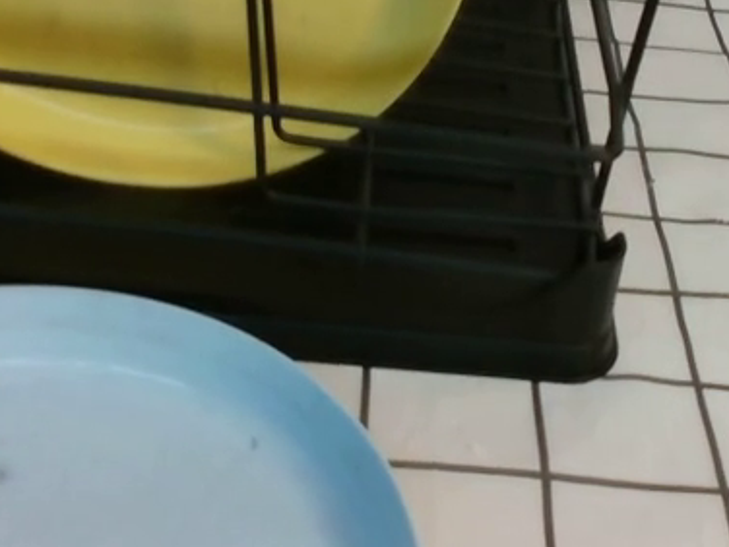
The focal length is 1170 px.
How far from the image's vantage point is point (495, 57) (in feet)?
1.458

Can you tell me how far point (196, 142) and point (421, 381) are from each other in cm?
10.1

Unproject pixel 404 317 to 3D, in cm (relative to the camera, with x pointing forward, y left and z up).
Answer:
(34.2, -1.2, -1.3)

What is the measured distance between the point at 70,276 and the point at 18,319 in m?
0.020

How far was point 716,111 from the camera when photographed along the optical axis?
470mm

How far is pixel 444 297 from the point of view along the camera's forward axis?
1.127 feet

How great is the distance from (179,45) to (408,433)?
135 millimetres

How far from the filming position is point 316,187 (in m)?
0.372

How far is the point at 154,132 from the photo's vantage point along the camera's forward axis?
365 millimetres

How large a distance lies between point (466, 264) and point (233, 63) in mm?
96

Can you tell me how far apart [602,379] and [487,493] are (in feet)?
0.195

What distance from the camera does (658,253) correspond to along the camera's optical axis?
39.9 centimetres

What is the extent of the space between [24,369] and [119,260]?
1.55 inches

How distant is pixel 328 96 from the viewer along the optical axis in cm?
35.9

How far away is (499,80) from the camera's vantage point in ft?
1.422

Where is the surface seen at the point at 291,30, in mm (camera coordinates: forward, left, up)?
(351, 22, 73)

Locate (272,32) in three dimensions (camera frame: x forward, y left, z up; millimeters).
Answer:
(324, 25, 66)

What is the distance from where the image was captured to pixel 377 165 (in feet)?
1.270
